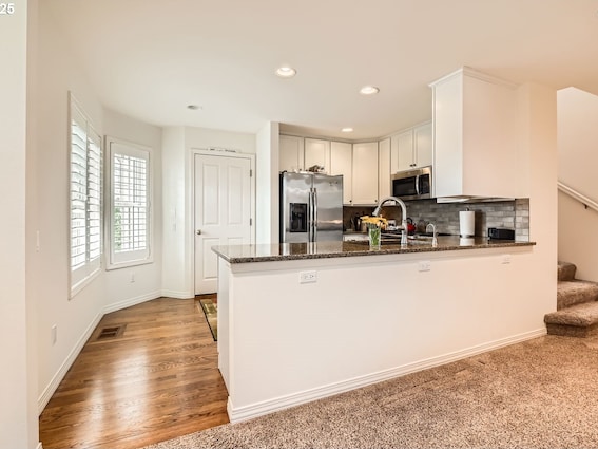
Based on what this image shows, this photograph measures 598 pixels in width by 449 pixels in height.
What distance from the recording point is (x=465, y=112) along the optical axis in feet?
8.57

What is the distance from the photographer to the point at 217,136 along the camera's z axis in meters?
4.64

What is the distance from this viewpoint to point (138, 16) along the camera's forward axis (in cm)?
195

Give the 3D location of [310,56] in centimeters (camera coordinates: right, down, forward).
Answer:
(9, -129, 241)

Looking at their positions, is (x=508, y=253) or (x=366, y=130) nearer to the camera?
(x=508, y=253)

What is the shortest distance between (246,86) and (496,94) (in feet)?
7.47

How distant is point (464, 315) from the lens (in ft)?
8.22

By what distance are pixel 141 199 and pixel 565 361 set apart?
15.9 ft

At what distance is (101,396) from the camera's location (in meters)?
2.03

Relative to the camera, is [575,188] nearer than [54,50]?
No

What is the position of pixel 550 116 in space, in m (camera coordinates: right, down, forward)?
(2.41, -1.03, 2.96)

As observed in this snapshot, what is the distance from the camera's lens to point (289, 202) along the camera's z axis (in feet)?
13.7

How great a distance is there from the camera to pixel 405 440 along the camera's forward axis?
1591 mm

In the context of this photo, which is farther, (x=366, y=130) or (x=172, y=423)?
(x=366, y=130)

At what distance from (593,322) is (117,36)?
15.3 feet

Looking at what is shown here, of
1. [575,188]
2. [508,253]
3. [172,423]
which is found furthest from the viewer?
[575,188]

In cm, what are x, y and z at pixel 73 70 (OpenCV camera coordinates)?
(-179, -122, 251)

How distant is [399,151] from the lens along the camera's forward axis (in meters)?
4.60

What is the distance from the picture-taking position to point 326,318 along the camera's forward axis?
78.0 inches

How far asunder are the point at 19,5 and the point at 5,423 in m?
1.77

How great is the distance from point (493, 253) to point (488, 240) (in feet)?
1.36

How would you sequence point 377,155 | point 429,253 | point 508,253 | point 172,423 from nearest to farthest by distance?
point 172,423, point 429,253, point 508,253, point 377,155

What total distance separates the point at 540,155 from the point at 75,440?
4062mm
